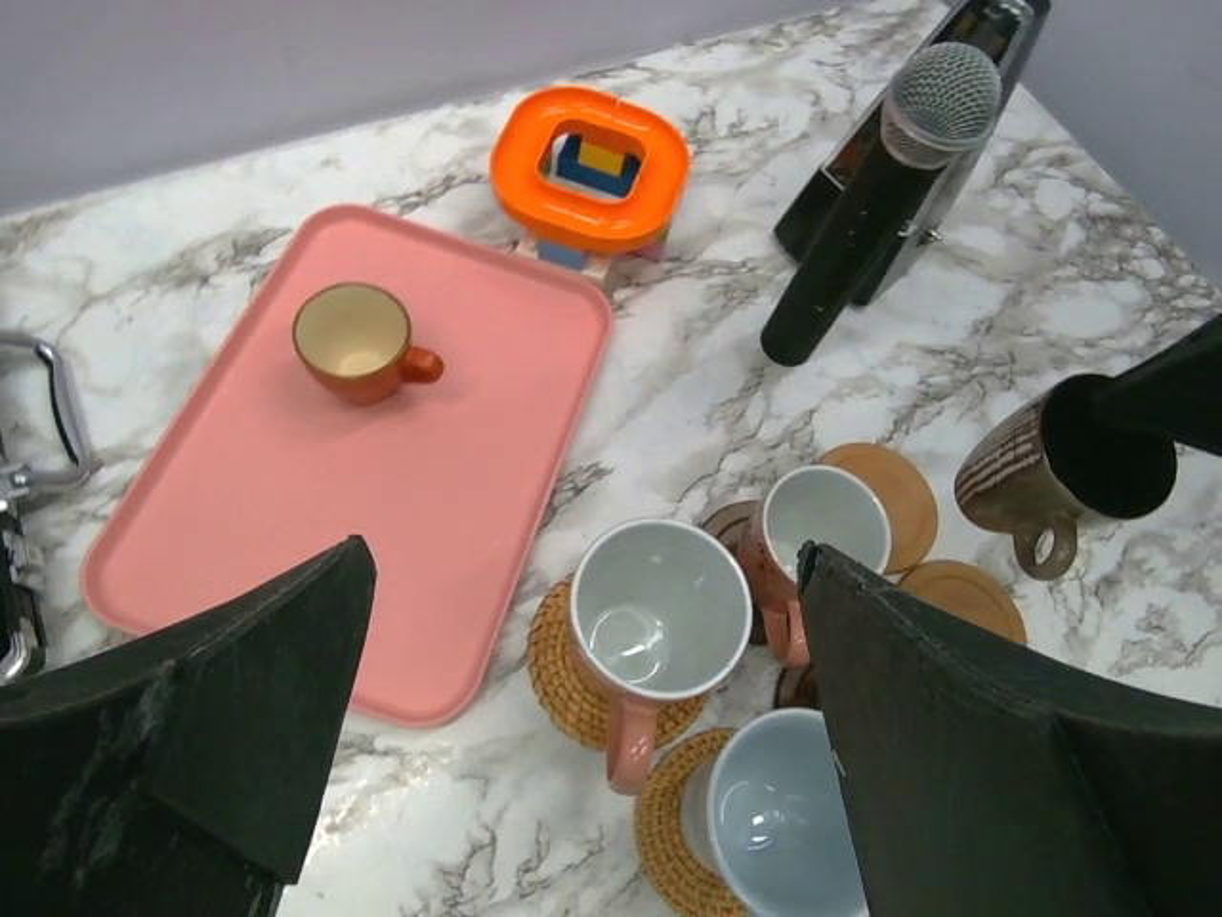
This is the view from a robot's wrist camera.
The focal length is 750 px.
Find the true width of the small copper-orange cup at <350, 329>. Answer in a sentence.
Answer: Width-wise, the small copper-orange cup at <350, 329> comes in at 0.062 metres.
Which lies at a shorter distance from the camera: the black microphone at <944, 100> or the pink tray at <264, 469>? Answer in a sentence.
Answer: Looking at the black microphone at <944, 100> and the pink tray at <264, 469>, the camera sits closer to the black microphone.
Say how far the black microphone at <944, 100> is from the pink tray at <264, 469>. Answer in a sentence.
Answer: Between the black microphone at <944, 100> and the pink tray at <264, 469>, the distance is 0.405 metres.
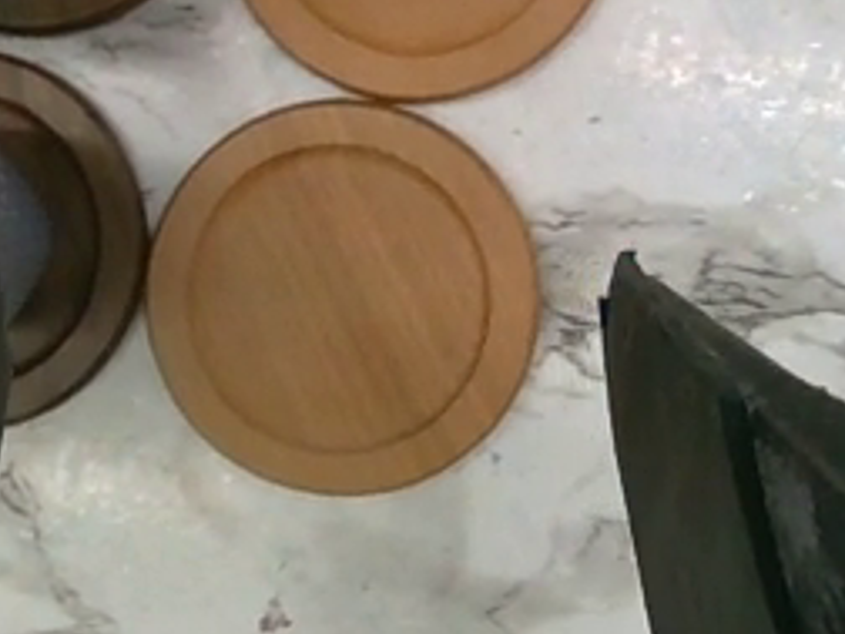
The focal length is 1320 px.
Find the true width of the tan coaster at <343, 300>. Answer in a sentence.
Answer: Width-wise, the tan coaster at <343, 300> comes in at 0.089 metres.
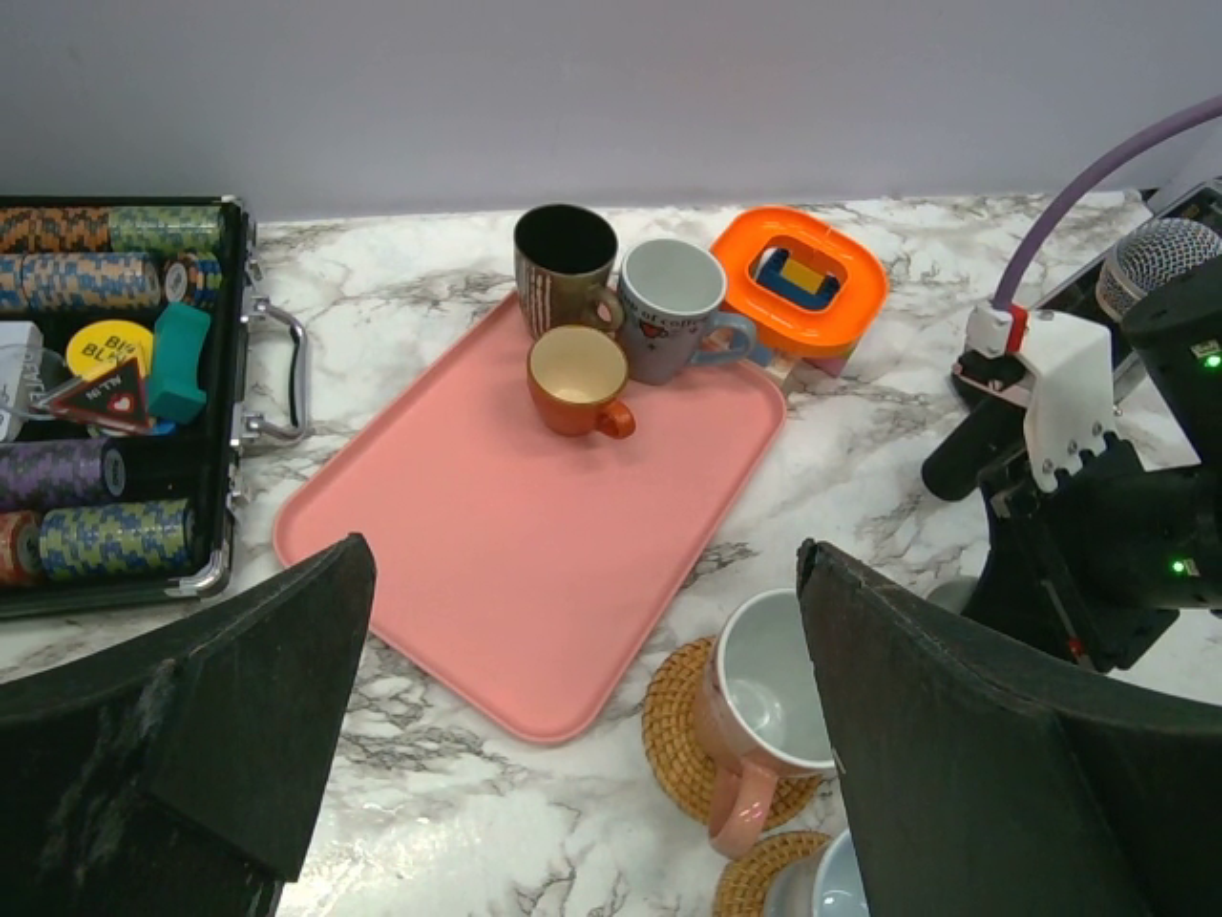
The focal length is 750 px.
Find the true width of the small orange cup at <575, 363>. Answer in a sentence.
Answer: Width-wise, the small orange cup at <575, 363> comes in at 0.061 metres.
